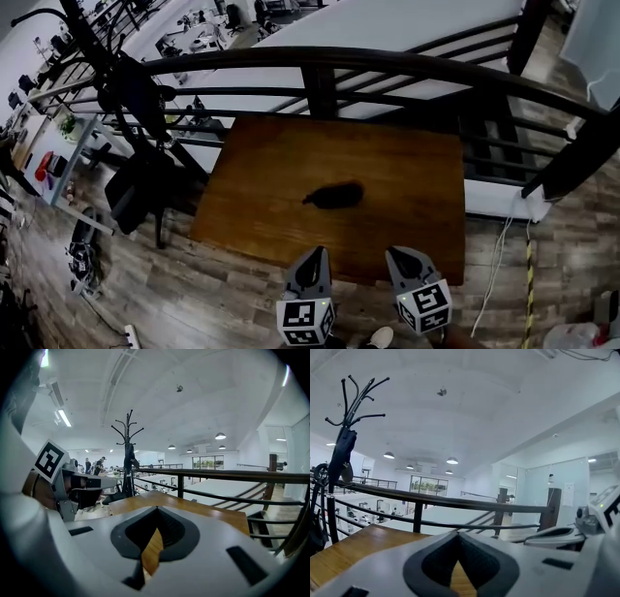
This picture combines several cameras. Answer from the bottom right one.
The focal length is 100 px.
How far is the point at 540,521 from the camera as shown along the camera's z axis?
96.4 cm

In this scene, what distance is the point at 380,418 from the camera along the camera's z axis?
2.876 meters

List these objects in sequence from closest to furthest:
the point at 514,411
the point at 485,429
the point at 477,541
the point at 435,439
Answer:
the point at 477,541, the point at 514,411, the point at 485,429, the point at 435,439

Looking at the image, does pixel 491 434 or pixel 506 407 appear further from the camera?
pixel 491 434

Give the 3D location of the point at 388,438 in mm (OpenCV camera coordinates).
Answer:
(-4064, -1982, 4188)

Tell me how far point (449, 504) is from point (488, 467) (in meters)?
3.582

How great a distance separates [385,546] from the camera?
1.066 ft

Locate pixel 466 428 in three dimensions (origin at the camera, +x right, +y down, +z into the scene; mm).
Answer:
(99, -1887, 3954)

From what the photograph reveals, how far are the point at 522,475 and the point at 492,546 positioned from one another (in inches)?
185.73

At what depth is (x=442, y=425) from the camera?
380.6cm

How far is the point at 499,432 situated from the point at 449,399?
1855 mm

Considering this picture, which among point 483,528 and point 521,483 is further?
point 521,483

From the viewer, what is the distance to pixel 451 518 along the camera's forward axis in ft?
6.994

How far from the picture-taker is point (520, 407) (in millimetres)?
1990

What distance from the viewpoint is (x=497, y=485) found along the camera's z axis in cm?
363.1

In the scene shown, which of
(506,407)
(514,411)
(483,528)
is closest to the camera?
(483,528)

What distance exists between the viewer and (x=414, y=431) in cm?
403.2

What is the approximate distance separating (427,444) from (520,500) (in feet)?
17.214

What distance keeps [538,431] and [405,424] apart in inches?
180.04

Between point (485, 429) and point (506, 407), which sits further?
point (485, 429)

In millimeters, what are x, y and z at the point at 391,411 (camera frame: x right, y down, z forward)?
(-2657, -2385, 2740)

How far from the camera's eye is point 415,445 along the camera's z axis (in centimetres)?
474.9

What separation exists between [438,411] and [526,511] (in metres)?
3.721
